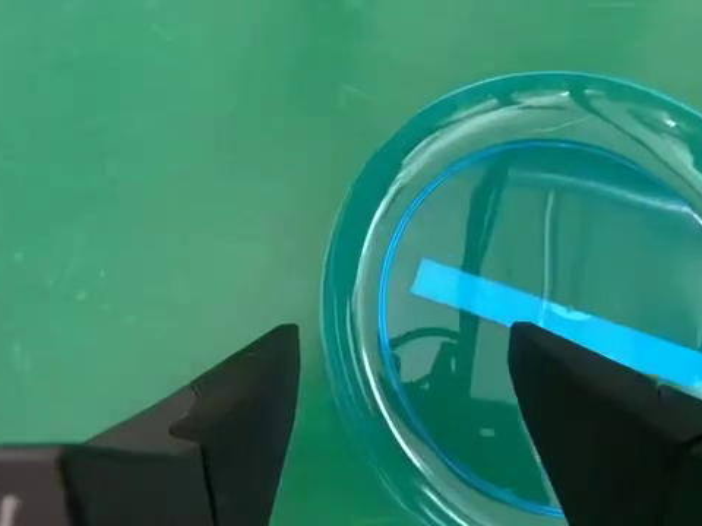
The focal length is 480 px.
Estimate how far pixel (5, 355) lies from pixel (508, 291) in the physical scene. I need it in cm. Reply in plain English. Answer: Roughly 15.0 cm.
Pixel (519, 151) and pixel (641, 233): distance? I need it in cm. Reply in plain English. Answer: Close to 4.9 cm.
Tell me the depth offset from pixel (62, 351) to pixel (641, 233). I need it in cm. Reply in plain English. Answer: by 2.1 cm
